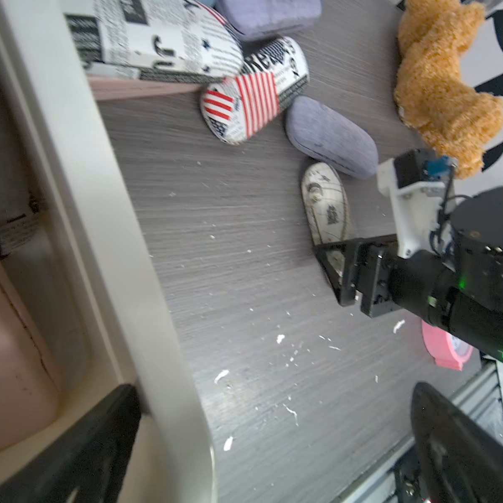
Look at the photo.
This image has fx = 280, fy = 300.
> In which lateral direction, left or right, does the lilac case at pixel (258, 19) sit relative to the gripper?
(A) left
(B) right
A
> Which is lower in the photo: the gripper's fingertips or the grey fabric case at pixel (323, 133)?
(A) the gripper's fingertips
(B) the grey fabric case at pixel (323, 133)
A
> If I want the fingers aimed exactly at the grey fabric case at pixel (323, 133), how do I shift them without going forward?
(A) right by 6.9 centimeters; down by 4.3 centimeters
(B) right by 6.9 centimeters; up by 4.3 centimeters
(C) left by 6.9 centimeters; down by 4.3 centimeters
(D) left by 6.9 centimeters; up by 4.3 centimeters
B
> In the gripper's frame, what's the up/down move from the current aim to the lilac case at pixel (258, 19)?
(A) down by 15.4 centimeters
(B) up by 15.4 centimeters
B
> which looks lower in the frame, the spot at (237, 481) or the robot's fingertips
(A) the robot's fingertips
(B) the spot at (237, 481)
B
